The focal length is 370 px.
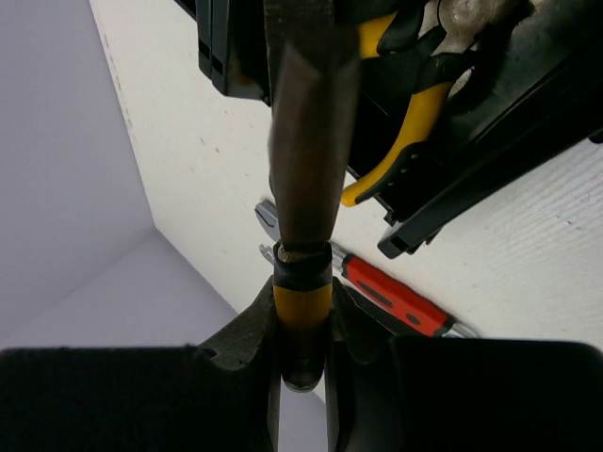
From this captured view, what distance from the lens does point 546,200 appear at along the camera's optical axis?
181mm

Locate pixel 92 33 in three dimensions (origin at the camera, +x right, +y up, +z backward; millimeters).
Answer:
(-249, 228, -428)

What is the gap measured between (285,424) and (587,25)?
91.6cm

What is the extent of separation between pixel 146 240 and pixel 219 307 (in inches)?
10.05

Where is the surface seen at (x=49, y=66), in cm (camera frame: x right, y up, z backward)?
(-29.5, 18.6, -42.1)

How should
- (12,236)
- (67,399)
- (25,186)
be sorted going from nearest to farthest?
(67,399) → (25,186) → (12,236)

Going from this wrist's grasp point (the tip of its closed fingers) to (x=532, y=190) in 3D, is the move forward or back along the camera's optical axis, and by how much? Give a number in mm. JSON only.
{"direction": "forward", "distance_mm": 35}

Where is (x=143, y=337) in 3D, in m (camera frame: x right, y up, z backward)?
(-0.382, -0.256, -0.865)

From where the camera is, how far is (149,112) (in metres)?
0.481

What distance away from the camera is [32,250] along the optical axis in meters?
0.652

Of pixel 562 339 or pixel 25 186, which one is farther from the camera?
pixel 25 186

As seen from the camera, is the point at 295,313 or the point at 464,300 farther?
the point at 464,300

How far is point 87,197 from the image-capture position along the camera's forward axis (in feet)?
2.126

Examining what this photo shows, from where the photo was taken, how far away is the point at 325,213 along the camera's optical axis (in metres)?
0.085

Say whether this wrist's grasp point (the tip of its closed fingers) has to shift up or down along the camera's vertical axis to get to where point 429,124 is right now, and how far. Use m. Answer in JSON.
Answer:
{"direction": "up", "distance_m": 0.066}

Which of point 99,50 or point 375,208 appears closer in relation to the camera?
point 375,208

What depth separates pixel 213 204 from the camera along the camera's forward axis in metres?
0.528

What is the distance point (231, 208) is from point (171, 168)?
141 millimetres

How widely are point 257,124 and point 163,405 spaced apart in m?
0.309

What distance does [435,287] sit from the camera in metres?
0.289

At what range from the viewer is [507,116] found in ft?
0.532

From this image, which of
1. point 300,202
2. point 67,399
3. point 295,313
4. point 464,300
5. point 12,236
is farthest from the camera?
point 12,236

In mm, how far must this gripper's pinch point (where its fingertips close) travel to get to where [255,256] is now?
399

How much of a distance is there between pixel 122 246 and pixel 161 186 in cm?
31.0

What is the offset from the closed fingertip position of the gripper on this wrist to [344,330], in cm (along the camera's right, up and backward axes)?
(1.1, -0.2, 5.9)

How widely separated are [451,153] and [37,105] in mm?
488

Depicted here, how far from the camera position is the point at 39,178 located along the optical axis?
537mm
